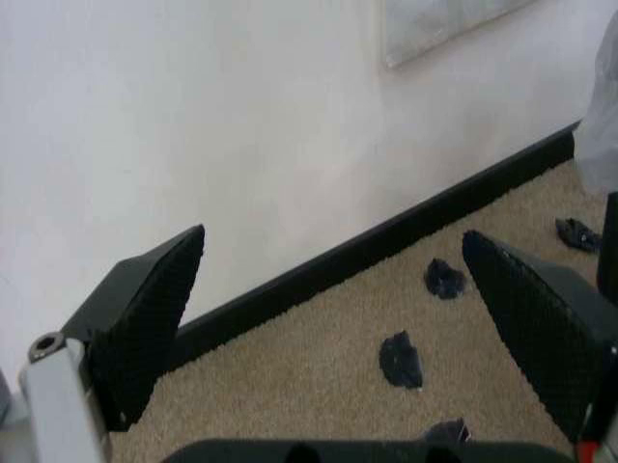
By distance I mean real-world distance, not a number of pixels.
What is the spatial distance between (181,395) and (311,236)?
249mm

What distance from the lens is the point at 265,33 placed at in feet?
1.069

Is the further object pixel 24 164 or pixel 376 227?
pixel 376 227

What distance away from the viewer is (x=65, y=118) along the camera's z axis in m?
0.303

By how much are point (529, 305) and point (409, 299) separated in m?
0.373

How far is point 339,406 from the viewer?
0.383 metres

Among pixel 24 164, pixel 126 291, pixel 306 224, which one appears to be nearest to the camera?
pixel 126 291

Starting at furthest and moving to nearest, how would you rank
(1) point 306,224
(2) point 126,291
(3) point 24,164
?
(1) point 306,224 → (3) point 24,164 → (2) point 126,291

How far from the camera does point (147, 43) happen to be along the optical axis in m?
0.299

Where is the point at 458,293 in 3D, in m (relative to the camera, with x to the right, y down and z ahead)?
(0.209, 0.063, 0.435)

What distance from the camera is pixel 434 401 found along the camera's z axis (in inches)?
14.41

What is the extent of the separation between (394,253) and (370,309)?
8.6 cm

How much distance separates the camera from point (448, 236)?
49.4 cm

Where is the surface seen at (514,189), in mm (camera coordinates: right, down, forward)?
(344, -55, 521)

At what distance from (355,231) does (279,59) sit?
0.703ft

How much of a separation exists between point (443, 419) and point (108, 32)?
0.456 m

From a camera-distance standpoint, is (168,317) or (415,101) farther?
(415,101)

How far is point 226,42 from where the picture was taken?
31.9 cm

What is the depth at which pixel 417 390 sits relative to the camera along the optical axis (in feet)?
1.233

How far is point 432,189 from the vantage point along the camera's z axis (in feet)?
1.578

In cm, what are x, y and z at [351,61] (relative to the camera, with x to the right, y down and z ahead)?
(5.0, -15.0, 36.4)

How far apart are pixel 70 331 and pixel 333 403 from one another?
35.5 cm

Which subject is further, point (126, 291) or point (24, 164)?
point (24, 164)
